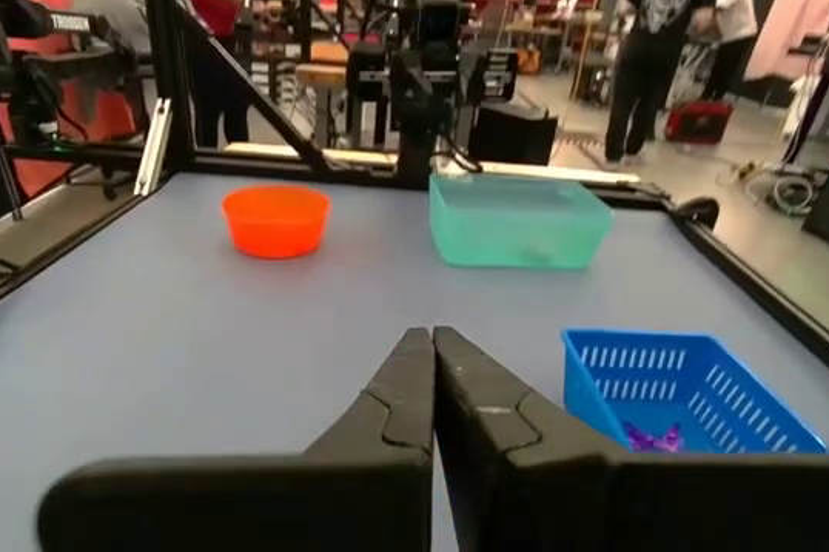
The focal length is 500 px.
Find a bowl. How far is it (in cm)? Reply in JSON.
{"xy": [291, 207], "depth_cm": 59.7}
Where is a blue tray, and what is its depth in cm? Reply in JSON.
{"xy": [647, 380], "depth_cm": 34.7}
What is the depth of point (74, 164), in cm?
79.5
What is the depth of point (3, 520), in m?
0.253
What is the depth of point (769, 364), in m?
0.400
